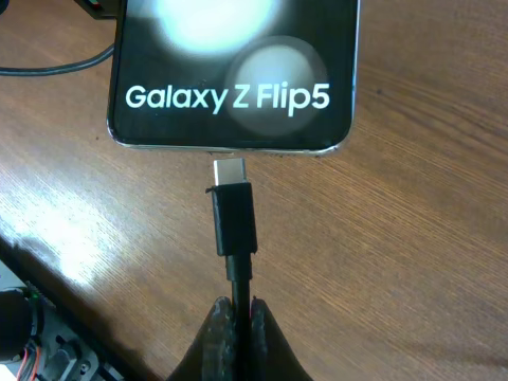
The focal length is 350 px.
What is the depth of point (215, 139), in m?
0.09
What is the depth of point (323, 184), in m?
0.32
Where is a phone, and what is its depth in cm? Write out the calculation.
Pixel: (235, 68)
Endpoints: (112, 70), (355, 77)
Span in the image = sqrt((355 - 112)^2 + (77 - 70)^2) = 243 px
True span ≈ 6.9 cm
Distance = focal length * true span / span in the image = 350 * 6.9 / 243 = 9.9 cm
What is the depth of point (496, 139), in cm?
28.8
